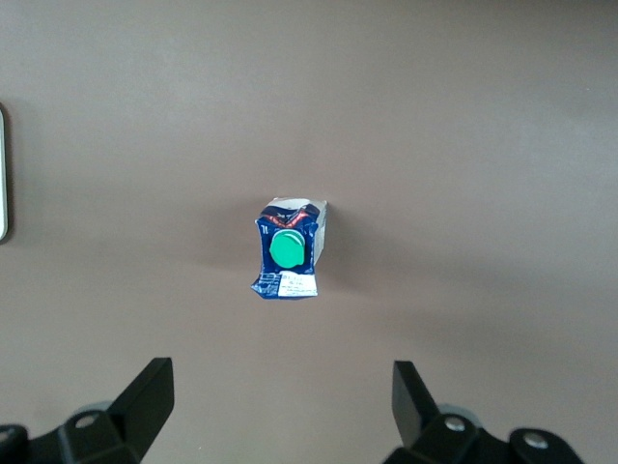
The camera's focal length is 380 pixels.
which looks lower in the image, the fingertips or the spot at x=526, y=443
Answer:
The spot at x=526, y=443.
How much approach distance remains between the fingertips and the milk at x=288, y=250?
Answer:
Approximately 165 mm.
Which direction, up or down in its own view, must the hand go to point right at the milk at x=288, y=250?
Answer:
Up.
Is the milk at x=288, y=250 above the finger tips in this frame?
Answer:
Yes.
